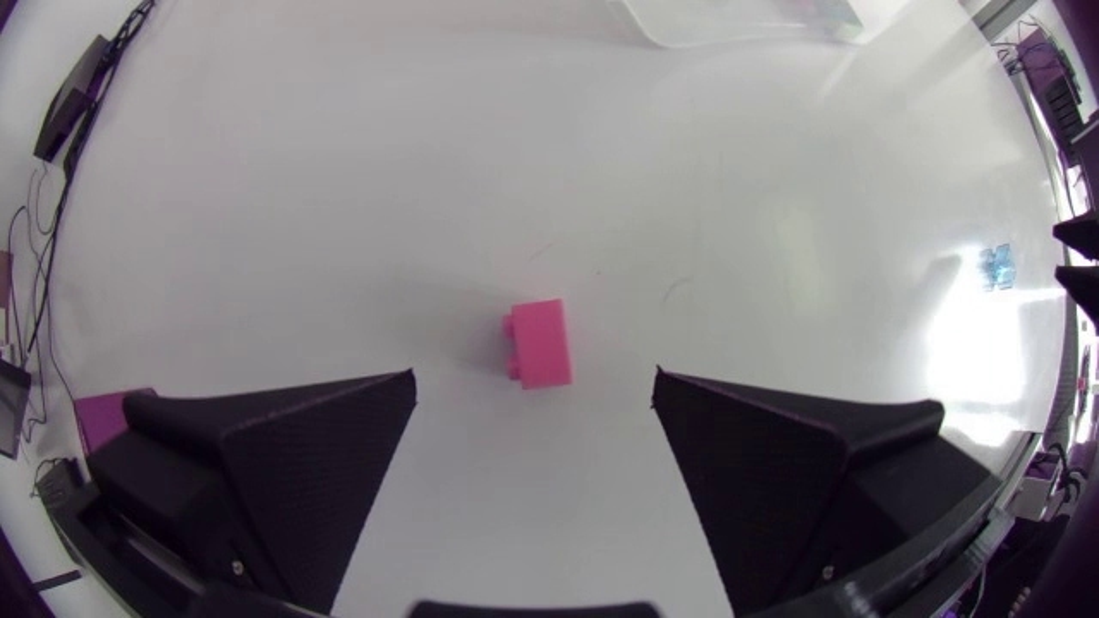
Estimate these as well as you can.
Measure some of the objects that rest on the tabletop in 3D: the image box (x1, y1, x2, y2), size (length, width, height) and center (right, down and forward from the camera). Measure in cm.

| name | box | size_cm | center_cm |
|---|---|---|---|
| pink toy brick | [501, 299, 572, 390] | [3.1, 2.5, 3.2] | [-0.6, 1.4, 15.6] |

